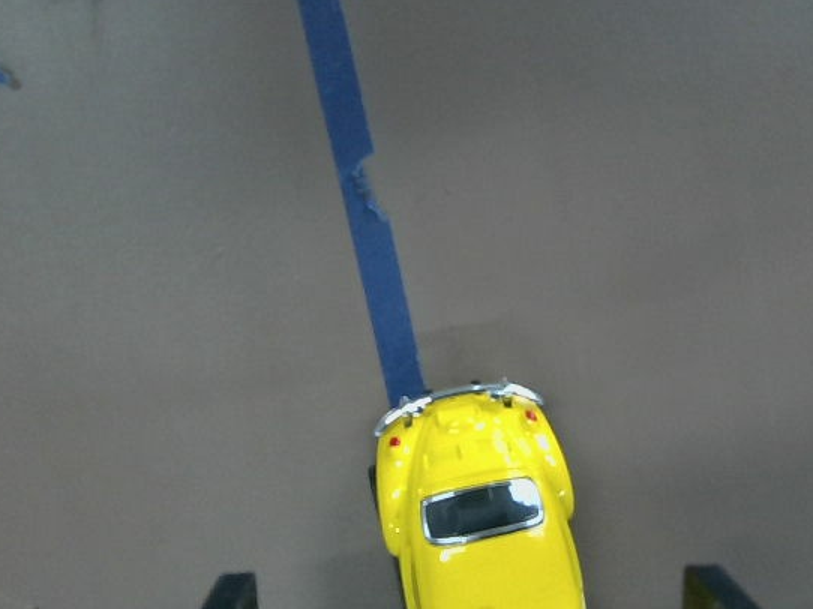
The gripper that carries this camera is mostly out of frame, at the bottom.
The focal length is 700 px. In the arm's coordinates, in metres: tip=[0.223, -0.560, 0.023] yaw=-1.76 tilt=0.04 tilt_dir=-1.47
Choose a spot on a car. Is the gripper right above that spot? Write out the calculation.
Car: at (473, 479)
Where the gripper would land: (465, 584)
Offset right in the image ≈ 0.002 m
Offset up in the image ≈ 0.024 m
Image right, in the arm's axes = (cos(yaw), sin(yaw)) = (cos(-1.76), sin(-1.76)) = (-0.188, -0.982)
Image up, in the arm's axes = (-sin(yaw), cos(yaw)) = (0.982, -0.188)
Move = offset right × image right + offset up × image up = 0.002 × (-0.188, -0.982) + 0.024 × (0.982, -0.188) = (0.023, -0.006) m
Goal = tip + move = (0.223, -0.560) + (0.023, -0.006) = (0.246, -0.566) m
Length of the move = √(0.023² + (-0.006)²) = 0.024 m
Lined up (within 0.02 m)? 0.024 ≥ 0.02, so no
